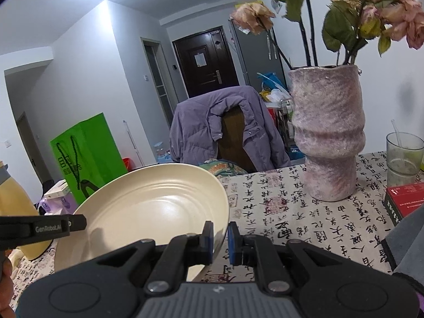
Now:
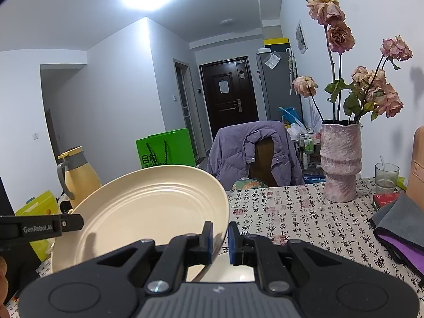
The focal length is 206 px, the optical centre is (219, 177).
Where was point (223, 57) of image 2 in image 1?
[197, 30]
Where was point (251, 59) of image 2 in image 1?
[226, 28]
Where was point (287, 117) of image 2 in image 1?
[267, 83]
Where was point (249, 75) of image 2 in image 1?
[225, 44]
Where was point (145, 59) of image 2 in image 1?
[109, 43]
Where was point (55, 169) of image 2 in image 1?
[33, 173]
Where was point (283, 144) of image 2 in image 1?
[255, 113]
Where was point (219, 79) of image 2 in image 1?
[194, 52]
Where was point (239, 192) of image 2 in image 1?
hidden
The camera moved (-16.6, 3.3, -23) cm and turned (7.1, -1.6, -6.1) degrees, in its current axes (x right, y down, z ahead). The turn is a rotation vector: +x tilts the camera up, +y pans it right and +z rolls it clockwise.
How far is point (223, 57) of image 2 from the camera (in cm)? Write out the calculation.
Same point in image 1: (197, 30)
Lens distortion: too large to triangulate
Depth by eye: about 443.0 cm
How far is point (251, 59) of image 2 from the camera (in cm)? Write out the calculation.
Same point in image 1: (226, 28)
Lens distortion: too large to triangulate
Depth by eye: about 431.5 cm
